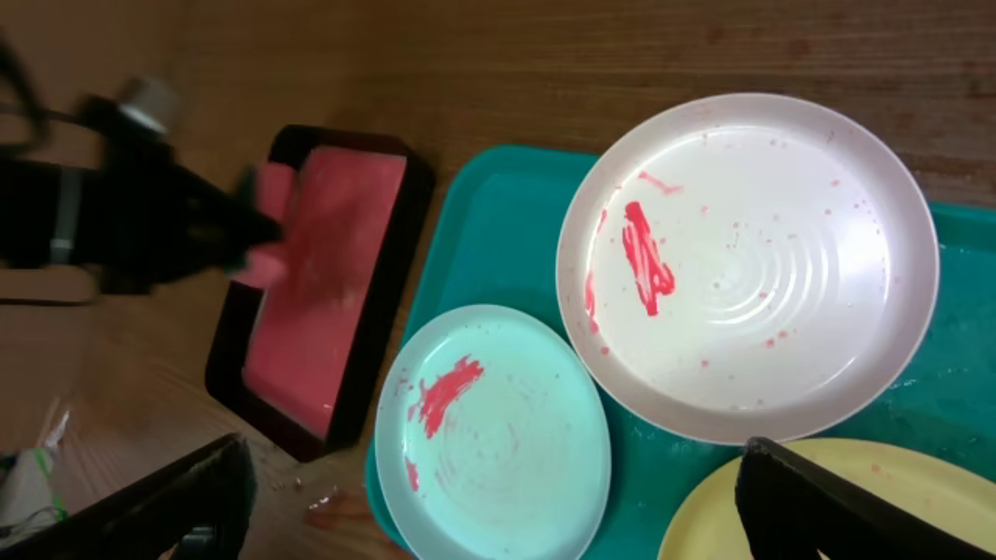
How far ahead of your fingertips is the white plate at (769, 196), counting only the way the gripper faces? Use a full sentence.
The along-axis distance from the fingertips to the white plate at (769, 196) works out to 195mm.

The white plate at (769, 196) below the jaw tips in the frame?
No.

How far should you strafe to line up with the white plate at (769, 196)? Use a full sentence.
The off-center distance of the white plate at (769, 196) from the gripper centerline is 148mm right.

